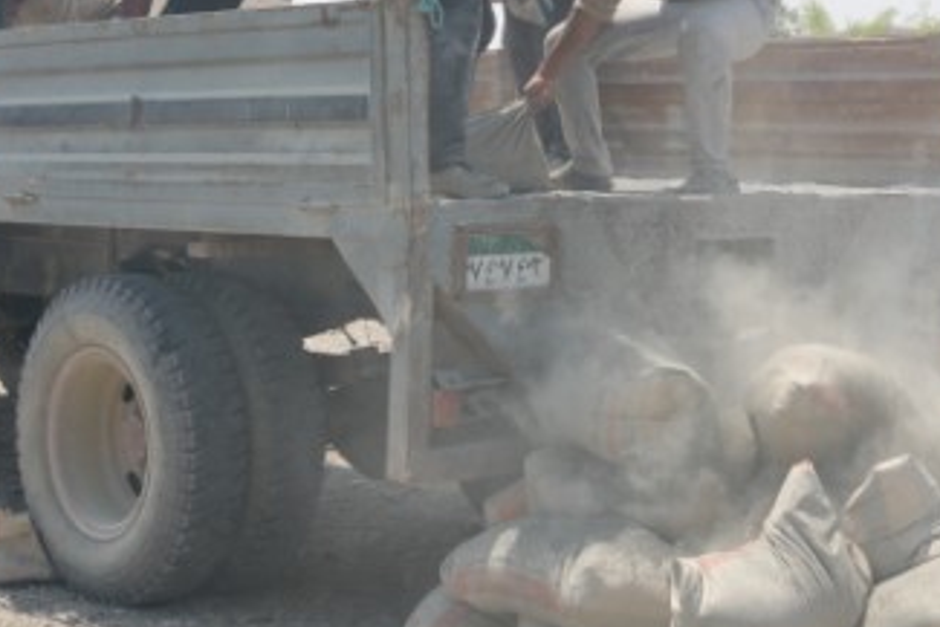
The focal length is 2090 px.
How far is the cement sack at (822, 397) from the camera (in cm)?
444.5
